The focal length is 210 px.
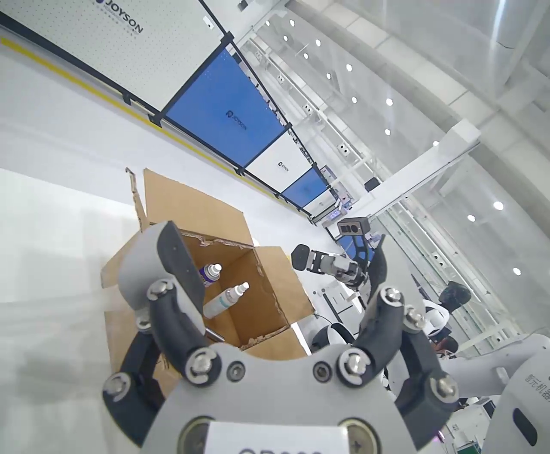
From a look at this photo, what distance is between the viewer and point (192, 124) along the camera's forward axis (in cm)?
233.6

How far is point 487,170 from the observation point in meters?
5.859

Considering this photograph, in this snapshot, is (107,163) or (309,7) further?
(309,7)

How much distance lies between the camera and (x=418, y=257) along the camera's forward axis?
7.831 m

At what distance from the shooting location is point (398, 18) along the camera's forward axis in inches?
224.48

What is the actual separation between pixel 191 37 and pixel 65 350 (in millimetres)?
2348

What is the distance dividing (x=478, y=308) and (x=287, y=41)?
13034mm

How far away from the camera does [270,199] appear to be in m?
4.012

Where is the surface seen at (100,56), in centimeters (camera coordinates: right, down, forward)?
(-145.4, -137.4, 149.6)

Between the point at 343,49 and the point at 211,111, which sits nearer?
the point at 211,111

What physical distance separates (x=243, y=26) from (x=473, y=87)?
8.182 meters

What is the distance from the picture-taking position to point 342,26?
22.061ft

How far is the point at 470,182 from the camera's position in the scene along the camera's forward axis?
668.0cm

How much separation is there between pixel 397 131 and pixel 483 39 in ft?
11.602

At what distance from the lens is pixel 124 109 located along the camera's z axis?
177.6 cm

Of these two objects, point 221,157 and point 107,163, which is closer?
point 107,163

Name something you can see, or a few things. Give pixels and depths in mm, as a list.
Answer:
- box [258,275]: 547 mm

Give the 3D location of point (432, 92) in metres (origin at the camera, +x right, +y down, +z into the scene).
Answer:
(4.486, -3.973, 5.716)
